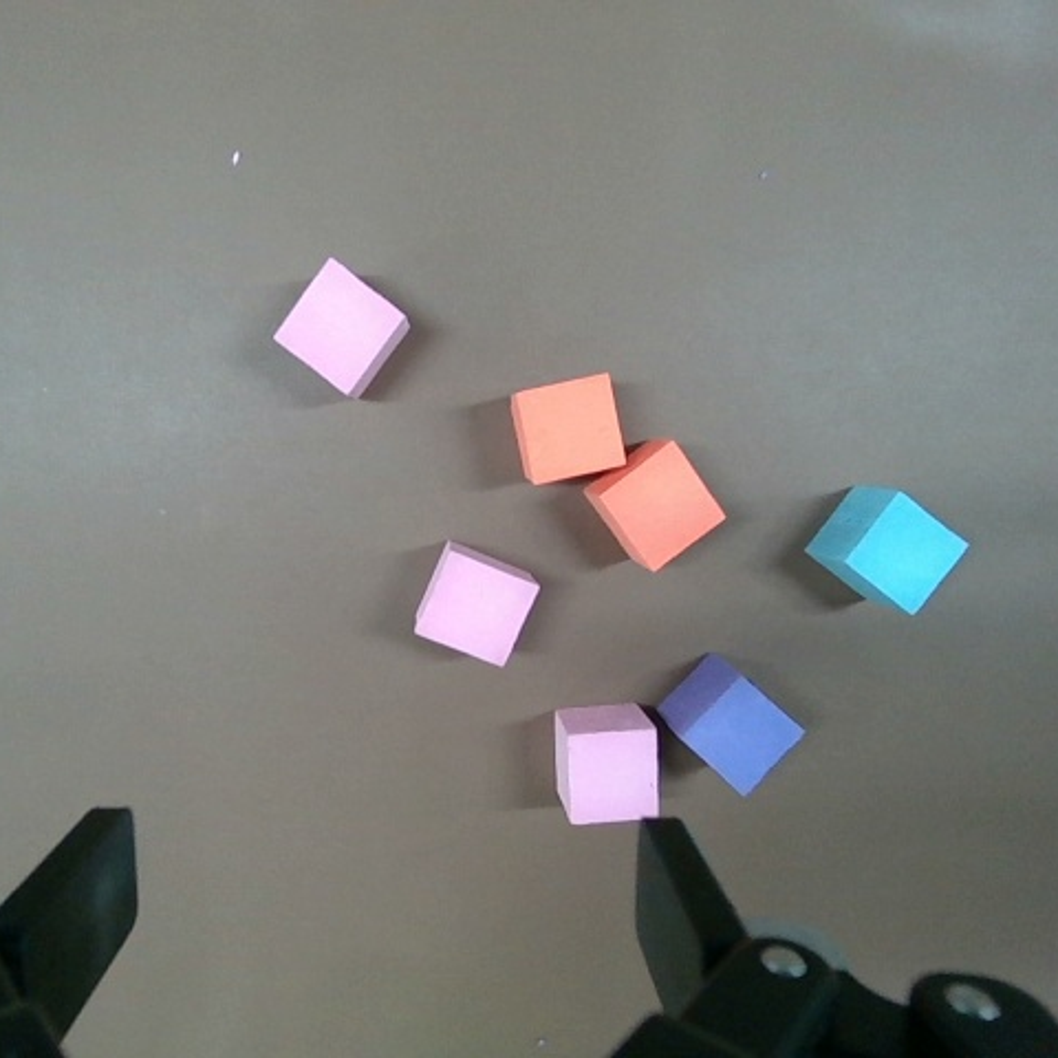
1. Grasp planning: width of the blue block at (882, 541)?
0.079 m.
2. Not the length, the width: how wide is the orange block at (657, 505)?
0.063 m.
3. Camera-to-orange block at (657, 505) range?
0.550 m.
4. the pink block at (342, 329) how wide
0.067 m.
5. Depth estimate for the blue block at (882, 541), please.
0.555 m.
